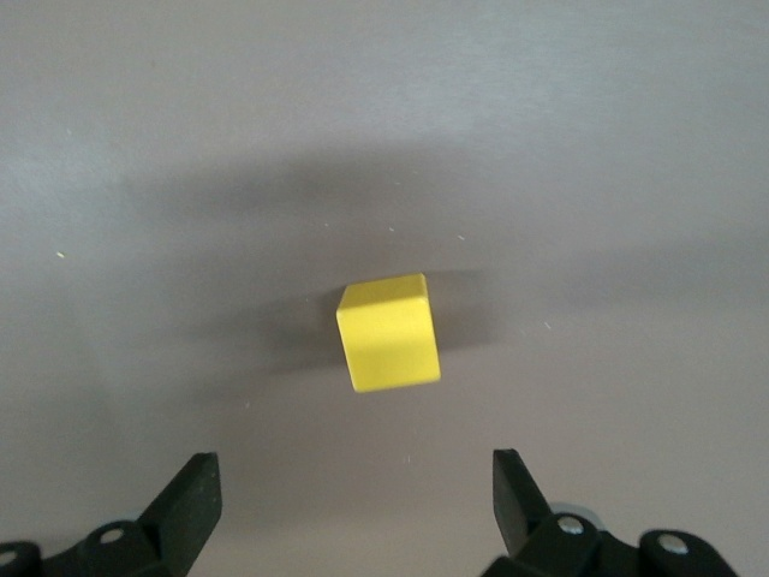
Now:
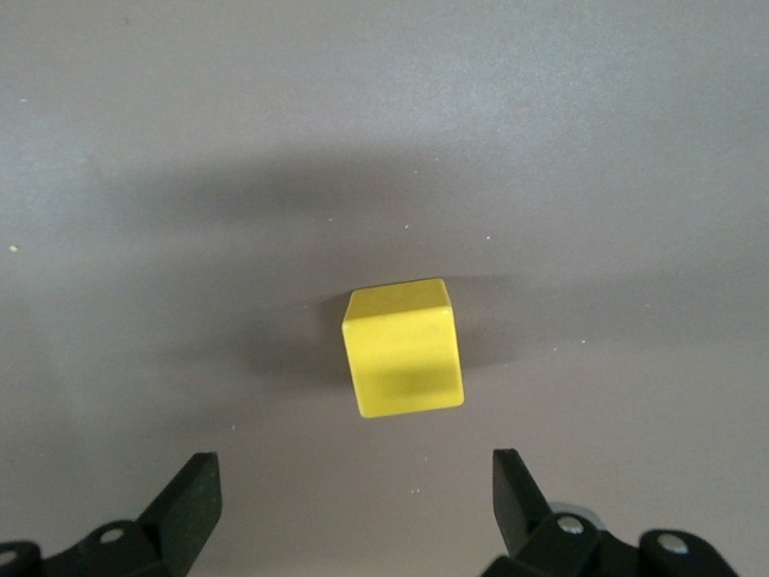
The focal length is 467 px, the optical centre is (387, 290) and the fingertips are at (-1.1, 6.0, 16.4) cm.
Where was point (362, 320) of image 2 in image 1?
[353, 310]
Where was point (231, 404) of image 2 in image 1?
[244, 385]
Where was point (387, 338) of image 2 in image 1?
[374, 324]
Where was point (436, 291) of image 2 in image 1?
[416, 284]
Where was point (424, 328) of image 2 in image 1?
[405, 316]
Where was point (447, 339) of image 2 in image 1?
[425, 325]
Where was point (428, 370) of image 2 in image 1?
[409, 352]
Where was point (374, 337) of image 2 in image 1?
[363, 324]
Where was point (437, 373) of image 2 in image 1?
[417, 354]
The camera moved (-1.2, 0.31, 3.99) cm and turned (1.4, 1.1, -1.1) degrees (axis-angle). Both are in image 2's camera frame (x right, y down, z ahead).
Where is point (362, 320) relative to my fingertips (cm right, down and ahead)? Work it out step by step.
In image 1: (353, 310)
Lens distortion: small, but there's too little parallax to triangulate reliably
Estimated depth ≈ 20.8 cm
Right of the camera = (x - centre x) * depth / focal length = (362 - 387) * 20.8 / 467 = -1.1 cm
Down from the camera = (y - centre y) * depth / focal length = (320 - 290) * 20.8 / 467 = 1.3 cm
From the fingertips = (right, down, depth) - fingertips = (-1.1, 1.3, 20.8) - (-1.1, 6.0, 16.4) = (0.0, -4.7, 4.4) cm
Would closing now pinch that exact spot? no
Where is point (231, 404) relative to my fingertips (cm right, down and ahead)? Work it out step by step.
In image 1: (244, 385)
Lens distortion: small
Corrected for the turn = (244, 385) rotated by (-1.4, -1.1, 1.1) degrees = (231, 395)
Parallax in y = 395 - 404 = -9 px, too small to triangulate
Estimated depth ≈ 27.5 cm
Right of the camera = (x - centre x) * depth / focal length = (231 - 387) * 27.5 / 467 = -9.2 cm
Down from the camera = (y - centre y) * depth / focal length = (404 - 290) * 27.5 / 467 = 6.7 cm
From the fingertips = (right, down, depth) - fingertips = (-9.2, 6.7, 27.5) - (-1.1, 6.0, 16.4) = (-8.1, 0.7, 11.1) cm
Would closing now pinch that exact spot? no
